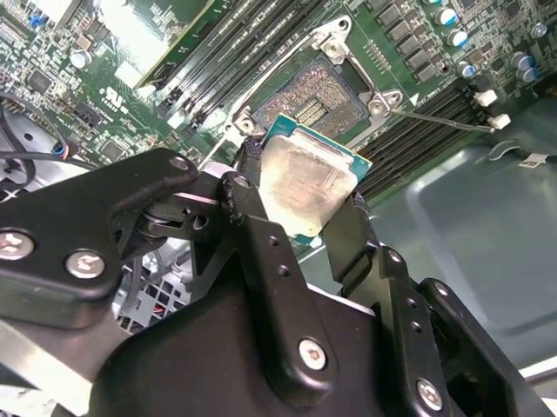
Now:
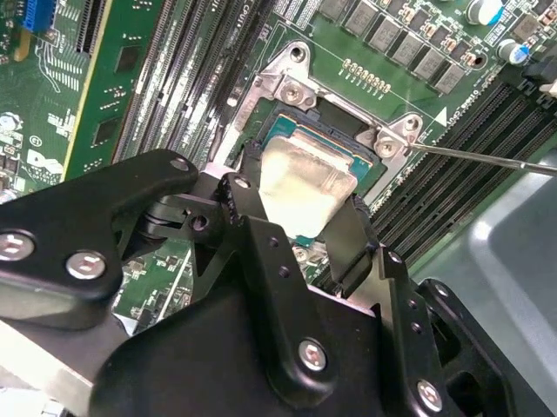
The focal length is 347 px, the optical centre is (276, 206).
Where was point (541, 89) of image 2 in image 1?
[474, 95]
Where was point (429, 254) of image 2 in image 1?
[377, 199]
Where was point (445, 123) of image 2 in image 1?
[414, 104]
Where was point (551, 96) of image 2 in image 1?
[478, 102]
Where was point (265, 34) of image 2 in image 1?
[328, 4]
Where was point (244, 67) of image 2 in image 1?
[306, 21]
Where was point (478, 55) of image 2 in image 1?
[446, 65]
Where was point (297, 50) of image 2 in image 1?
[343, 22]
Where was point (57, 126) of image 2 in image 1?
[155, 15]
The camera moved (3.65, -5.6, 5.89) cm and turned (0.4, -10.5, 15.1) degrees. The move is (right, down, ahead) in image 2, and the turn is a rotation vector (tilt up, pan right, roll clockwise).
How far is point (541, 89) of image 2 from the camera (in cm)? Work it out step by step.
Same point in image 1: (474, 95)
Lens distortion: small
With the camera's turn undone = (474, 95) rotated by (-0.4, 10.5, -15.1) degrees = (525, 21)
Shift in y = 21 - 89 = -68 px
Pixels from centre = 21 - 206 = -185 px
Depth = (focal length * move down - pixels from centre * move ahead) / shift = (347 * (-5.6) - (-185) * 5.89) / (-68) = (-1943.2 - (-1089.65)) / (-68) = -853.55 / (-68) = 12.6 cm
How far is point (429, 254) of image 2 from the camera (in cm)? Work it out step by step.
Same point in image 1: (377, 199)
Lens distortion: small
With the camera's turn undone = (377, 199) rotated by (-0.4, 10.5, -15.1) degrees = (444, 164)
Shift in y = 164 - 254 = -90 px
Pixels from centre = 164 - 206 = -42 px
Depth = (focal length * move down - pixels from centre * move ahead) / shift = (347 * (-5.6) - (-42) * 5.89) / (-90) = (-1943.2 - (-247.38)) / (-90) = -1695.82 / (-90) = 18.8 cm
